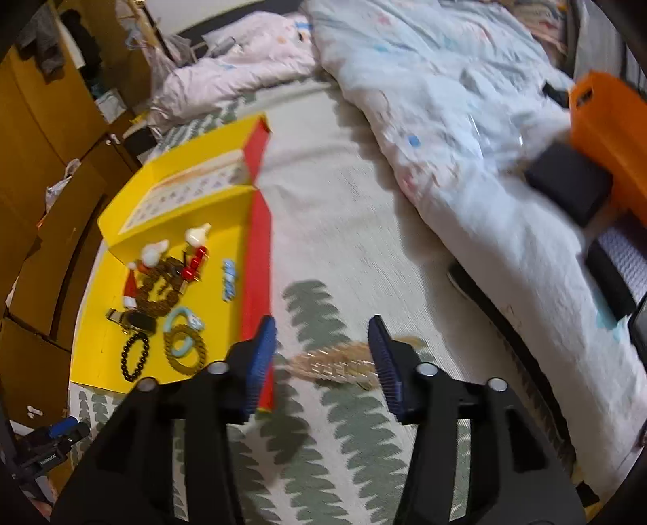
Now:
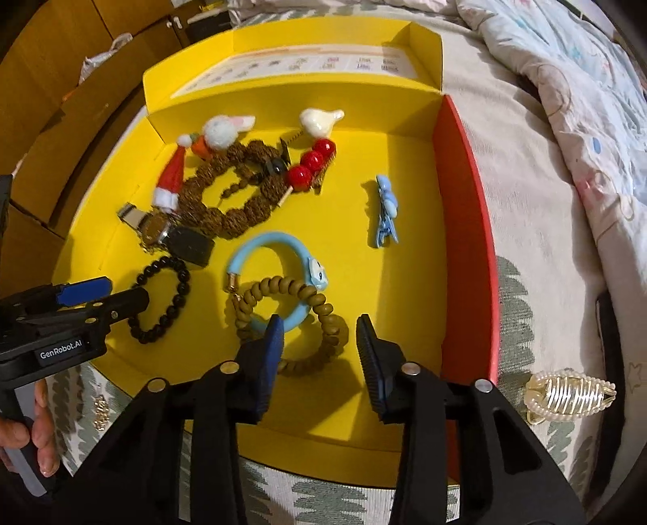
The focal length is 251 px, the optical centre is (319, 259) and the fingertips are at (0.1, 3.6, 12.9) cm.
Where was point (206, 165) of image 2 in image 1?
[147, 278]
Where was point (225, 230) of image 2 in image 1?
[160, 312]
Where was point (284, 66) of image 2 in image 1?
[177, 198]
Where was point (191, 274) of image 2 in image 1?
[149, 339]
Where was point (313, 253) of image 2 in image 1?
[195, 313]
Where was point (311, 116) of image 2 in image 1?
[190, 234]
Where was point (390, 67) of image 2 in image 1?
[234, 176]
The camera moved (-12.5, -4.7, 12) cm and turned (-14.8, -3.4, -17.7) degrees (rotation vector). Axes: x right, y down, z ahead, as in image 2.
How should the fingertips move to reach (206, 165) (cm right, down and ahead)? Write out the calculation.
In image 1: (147, 278)
Lens distortion: too large to triangulate
Depth: about 19.3 cm
Right of the camera: about -9.9 cm
Down from the camera: about -8.2 cm
From the fingertips = (right, down, depth) - fingertips = (-9.9, -8.2, 19.3) - (0.1, 3.6, 12.9) = (-10.0, -11.8, 6.4) cm
Between the fingers? no
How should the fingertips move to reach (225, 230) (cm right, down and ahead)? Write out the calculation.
In image 1: (160, 312)
Lens distortion: too large to triangulate
Depth: about 16.6 cm
Right of the camera: about -6.5 cm
Down from the camera: about -2.0 cm
From the fingertips = (right, down, depth) - fingertips = (-6.5, -2.0, 16.6) - (0.1, 3.6, 12.9) = (-6.6, -5.6, 3.7) cm
Between the fingers? no
